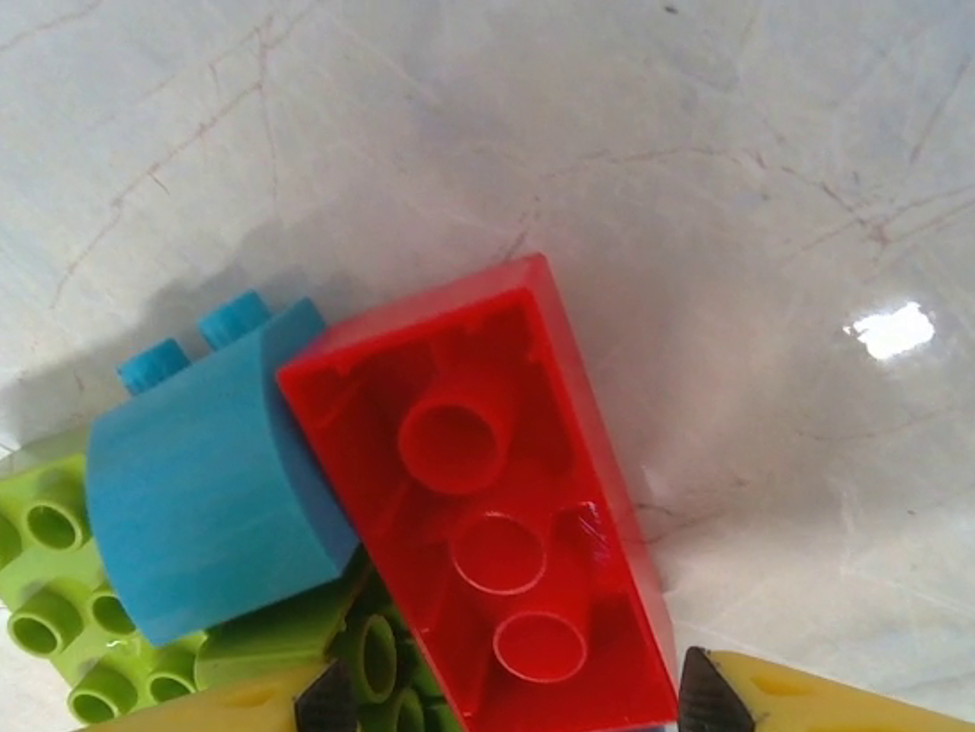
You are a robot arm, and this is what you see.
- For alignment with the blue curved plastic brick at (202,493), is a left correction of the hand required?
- Yes.
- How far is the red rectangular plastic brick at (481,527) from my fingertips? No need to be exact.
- Roughly 0.02 m.
